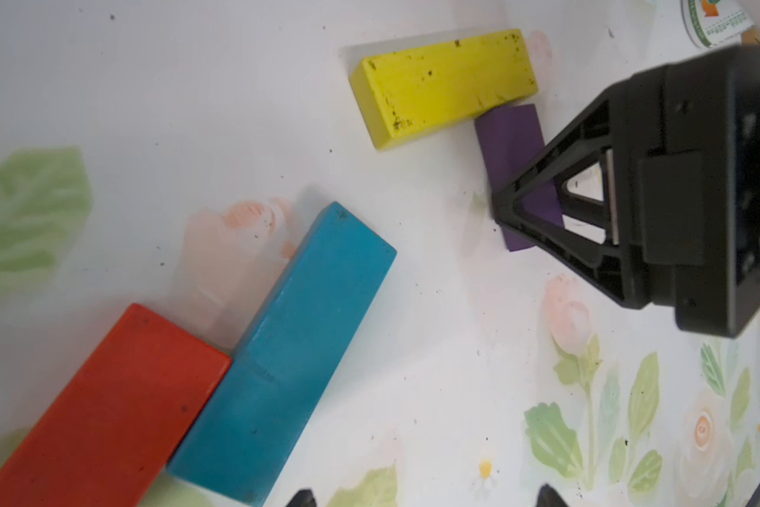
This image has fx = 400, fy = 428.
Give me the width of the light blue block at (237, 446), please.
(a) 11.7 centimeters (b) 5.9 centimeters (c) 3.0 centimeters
(c)
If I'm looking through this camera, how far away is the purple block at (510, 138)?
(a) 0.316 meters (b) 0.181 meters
(b)
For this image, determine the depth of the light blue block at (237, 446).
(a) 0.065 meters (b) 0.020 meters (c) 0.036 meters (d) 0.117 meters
(d)
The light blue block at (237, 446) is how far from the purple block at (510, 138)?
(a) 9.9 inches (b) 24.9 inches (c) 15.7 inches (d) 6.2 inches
(d)
